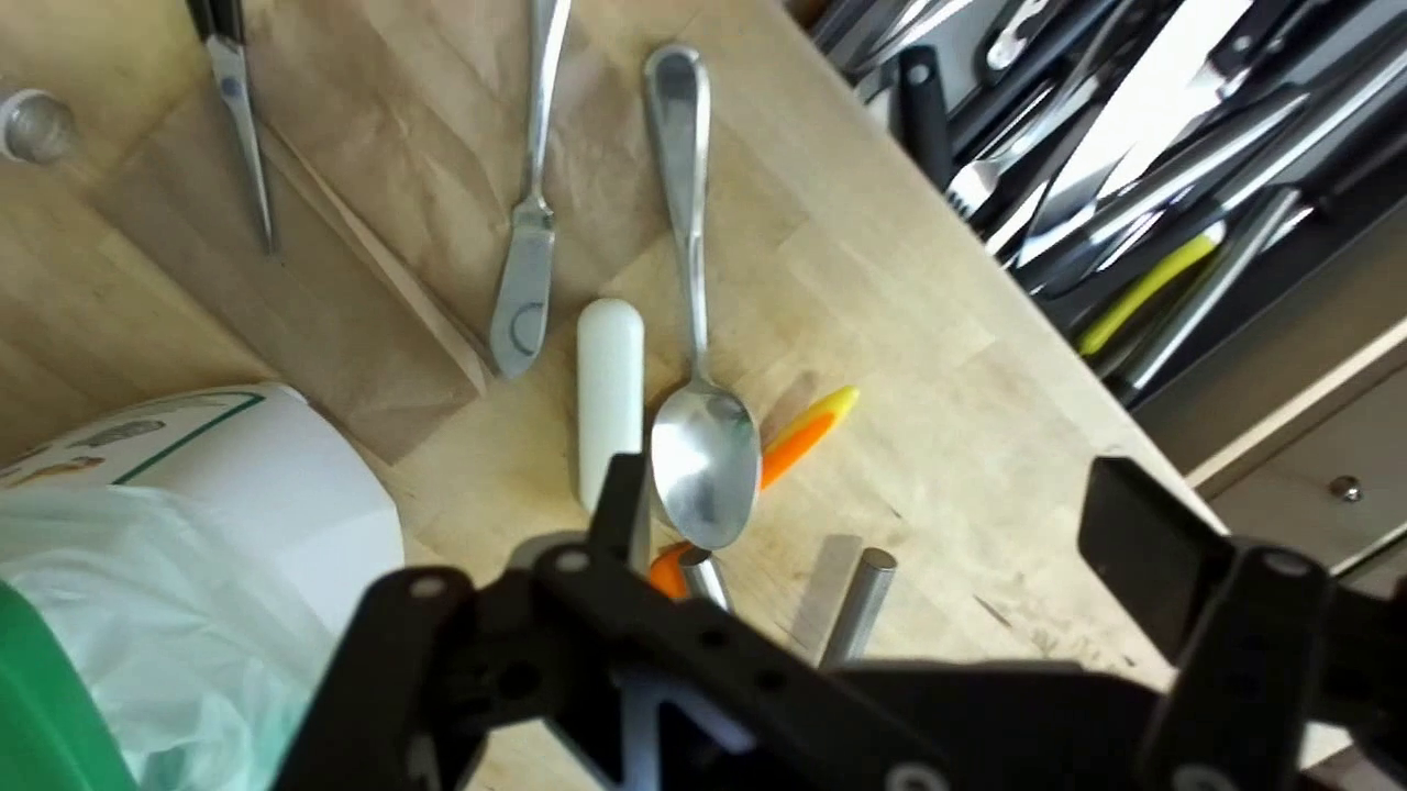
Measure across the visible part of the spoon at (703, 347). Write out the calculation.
True size ≈ 23.0 cm
Opposite edges: (698, 52), (707, 549)
Size in the image = √((707 − 698)² + (549 − 52)²) = 497 px
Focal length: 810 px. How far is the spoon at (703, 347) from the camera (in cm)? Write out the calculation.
Distance = focal length × true size ÷ size in the image = 810 × 23.0 ÷ 497 = 37.5 cm
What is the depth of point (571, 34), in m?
0.32
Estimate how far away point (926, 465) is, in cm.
40.5
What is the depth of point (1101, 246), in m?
0.51
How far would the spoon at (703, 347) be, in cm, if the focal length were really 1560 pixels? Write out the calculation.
Distance = focal length × true size ÷ size in the image = 1560 × 23.0 ÷ 497 = 72.2 cm
